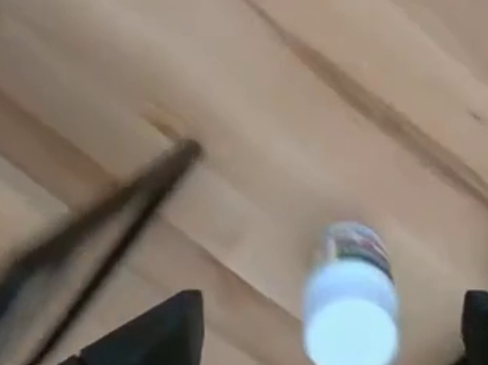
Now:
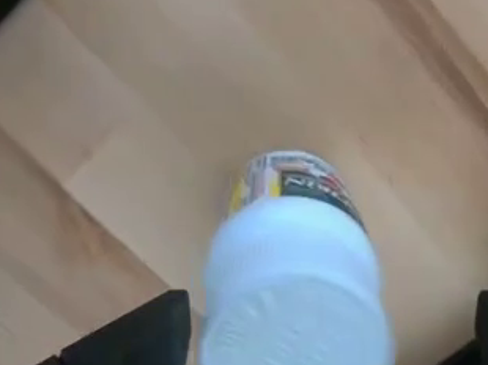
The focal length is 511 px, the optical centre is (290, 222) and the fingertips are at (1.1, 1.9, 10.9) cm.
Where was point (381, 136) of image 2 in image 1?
[403, 206]
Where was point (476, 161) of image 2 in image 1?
[467, 212]
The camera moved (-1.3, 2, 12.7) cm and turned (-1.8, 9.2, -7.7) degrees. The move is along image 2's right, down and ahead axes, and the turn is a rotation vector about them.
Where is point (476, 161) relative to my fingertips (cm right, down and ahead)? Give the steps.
Same point in image 1: (467, 212)
Lens distortion: small
Corrected for the turn = (467, 212) rotated by (1.8, -9.2, 7.7) degrees = (380, 214)
Disparity in x = 380 - 476 = -96 px
Pixels from centre = 380 - 290 = 90 px
Depth = (focal length * move right - pixels from centre * move ahead) / disparity = (511 * (-1.3) - 90 * 12.7) / (-96) = (-664.3 - 1143) / (-96) = -1807.3 / (-96) = 18.8 cm
Right of the camera = (x - centre x) * depth / focal length = (476 - 290) * 18.8 / 511 = 6.8 cm
Down from the camera = (y - centre y) * depth / focal length = (161 - 222) * 18.8 / 511 = -2.2 cm
Offset = (right, down, depth) - fingertips = (6.8, -2.2, 18.8) - (1.1, 1.9, 10.9) = (5.7, -4.1, 7.9) cm
Between the fingers? no
